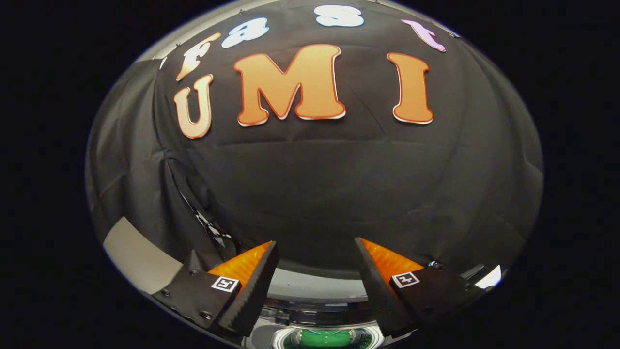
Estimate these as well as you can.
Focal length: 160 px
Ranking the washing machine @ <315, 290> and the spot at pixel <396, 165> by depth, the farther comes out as the washing machine @ <315, 290>.
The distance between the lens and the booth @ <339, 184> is 55.7 centimetres.
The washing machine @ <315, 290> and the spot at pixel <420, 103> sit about 146.5 centimetres from each other.
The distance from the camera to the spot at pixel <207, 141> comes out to 58.2 centimetres.
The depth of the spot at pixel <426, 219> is 58.8 centimetres.
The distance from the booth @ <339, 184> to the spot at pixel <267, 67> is 55.4 centimetres.
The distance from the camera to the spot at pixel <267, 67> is 39.3 centimetres.
